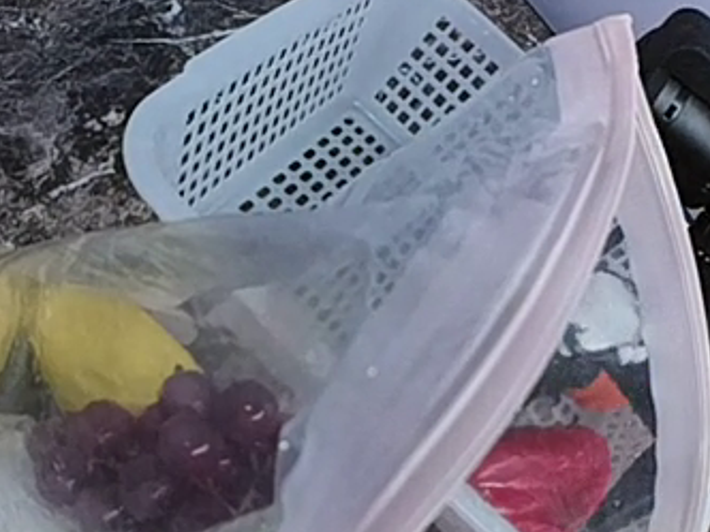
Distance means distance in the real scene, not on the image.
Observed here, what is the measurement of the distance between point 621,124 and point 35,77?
14.89 inches

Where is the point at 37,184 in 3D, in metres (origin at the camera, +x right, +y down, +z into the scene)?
(-0.173, -0.043, 0.374)

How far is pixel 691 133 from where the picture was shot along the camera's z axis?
27.2cm

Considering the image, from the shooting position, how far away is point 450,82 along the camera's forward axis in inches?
18.49

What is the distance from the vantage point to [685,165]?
0.280 metres

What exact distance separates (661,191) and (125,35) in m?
0.397

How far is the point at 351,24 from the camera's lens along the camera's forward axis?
427 mm

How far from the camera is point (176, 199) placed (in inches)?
11.45

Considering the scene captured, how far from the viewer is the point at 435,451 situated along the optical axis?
8.7 centimetres

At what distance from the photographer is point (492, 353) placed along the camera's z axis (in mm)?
93

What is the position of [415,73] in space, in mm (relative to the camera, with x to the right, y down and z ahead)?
(42, -127, 475)

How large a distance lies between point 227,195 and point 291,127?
66mm

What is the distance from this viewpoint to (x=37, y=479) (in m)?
0.241

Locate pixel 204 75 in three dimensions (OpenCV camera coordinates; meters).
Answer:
(-0.069, -0.087, 0.324)

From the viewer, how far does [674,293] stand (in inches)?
5.55
